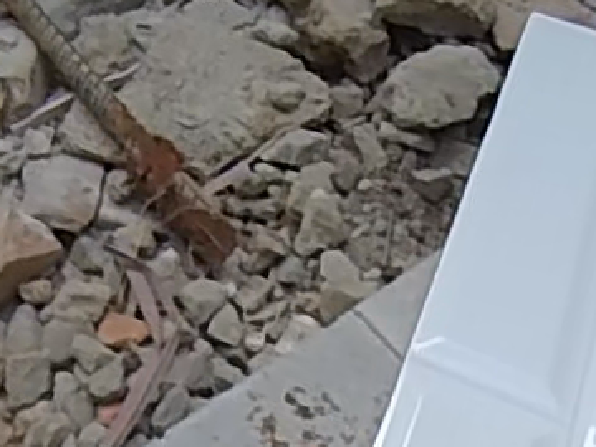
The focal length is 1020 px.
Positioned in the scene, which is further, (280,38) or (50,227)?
(280,38)

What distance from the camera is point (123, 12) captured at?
670 mm

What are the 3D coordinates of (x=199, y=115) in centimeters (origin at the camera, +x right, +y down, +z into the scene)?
(-5.9, -6.5, 60.8)

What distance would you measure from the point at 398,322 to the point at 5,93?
28.4 cm

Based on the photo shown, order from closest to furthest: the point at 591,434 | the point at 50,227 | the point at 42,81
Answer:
the point at 591,434
the point at 50,227
the point at 42,81

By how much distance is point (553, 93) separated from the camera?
592 millimetres

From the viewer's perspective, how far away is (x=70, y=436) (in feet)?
1.657

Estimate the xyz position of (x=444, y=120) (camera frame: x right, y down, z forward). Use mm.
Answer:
(84, -60, 603)

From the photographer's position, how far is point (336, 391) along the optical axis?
0.468 meters

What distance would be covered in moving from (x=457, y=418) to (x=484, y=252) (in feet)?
0.298

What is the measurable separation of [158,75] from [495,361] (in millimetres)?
269

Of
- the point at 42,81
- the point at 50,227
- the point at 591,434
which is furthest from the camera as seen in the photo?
the point at 42,81

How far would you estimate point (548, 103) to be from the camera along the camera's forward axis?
0.588 metres

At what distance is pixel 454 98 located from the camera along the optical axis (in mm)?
605

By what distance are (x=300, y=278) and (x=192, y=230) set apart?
0.212 feet

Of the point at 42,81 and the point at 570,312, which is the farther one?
the point at 42,81

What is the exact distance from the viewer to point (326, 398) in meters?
0.465

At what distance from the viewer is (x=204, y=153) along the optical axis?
60.9 centimetres

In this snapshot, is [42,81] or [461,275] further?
[42,81]

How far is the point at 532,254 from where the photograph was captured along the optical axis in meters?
0.517

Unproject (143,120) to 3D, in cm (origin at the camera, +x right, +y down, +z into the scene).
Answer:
(-9.2, -6.2, 60.2)

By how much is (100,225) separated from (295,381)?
0.183 meters

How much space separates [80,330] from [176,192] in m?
0.090
